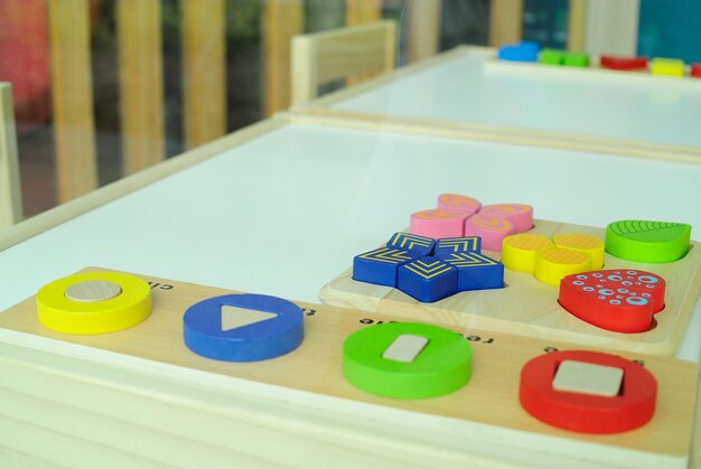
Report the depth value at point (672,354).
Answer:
Roughly 74.0 cm.
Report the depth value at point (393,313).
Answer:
Roughly 78.8 cm.
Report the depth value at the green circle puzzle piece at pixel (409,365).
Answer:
Roughly 69.0 cm.
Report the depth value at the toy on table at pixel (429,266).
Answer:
Roughly 80.1 cm.
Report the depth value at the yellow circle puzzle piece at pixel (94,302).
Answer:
Roughly 75.7 cm.
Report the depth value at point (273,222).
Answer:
Roughly 100.3 cm.
